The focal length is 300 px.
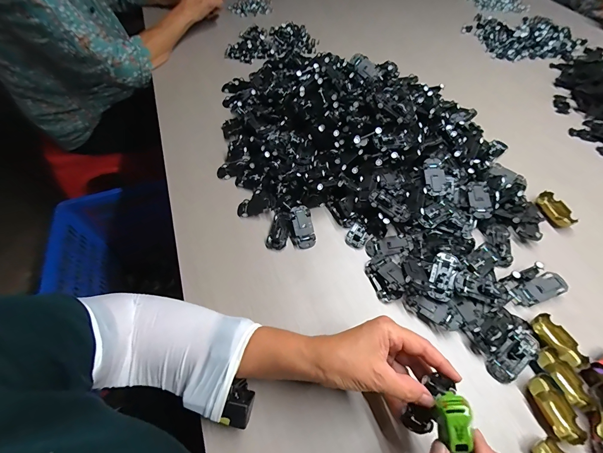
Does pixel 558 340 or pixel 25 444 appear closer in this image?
pixel 25 444

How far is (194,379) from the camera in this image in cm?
30.5

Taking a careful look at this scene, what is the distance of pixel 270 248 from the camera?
1.476 ft

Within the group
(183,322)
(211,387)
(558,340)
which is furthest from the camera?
(558,340)

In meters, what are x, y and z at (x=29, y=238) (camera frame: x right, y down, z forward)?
(-1.139, 0.049, 1.240)

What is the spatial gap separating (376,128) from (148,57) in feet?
2.180

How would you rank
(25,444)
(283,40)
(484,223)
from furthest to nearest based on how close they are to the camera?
1. (283,40)
2. (484,223)
3. (25,444)

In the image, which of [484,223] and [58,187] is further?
[58,187]

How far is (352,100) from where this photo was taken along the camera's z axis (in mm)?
482

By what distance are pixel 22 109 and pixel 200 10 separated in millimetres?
610

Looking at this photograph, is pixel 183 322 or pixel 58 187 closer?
pixel 183 322

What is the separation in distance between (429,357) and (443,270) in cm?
13.9

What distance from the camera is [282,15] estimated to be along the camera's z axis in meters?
0.939

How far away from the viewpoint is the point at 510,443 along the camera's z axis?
0.314m

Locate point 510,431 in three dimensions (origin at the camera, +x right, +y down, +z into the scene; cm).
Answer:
(22.7, 22.1, 32.0)

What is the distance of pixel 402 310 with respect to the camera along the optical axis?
39.3 cm

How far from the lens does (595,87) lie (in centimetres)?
59.5

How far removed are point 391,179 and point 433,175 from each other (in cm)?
6.3

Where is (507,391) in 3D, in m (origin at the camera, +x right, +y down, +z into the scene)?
(0.236, 0.188, 0.338)

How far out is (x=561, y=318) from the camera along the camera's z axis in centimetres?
37.8

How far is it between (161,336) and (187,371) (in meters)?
0.046

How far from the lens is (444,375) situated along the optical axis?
288 mm

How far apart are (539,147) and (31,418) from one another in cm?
77.6
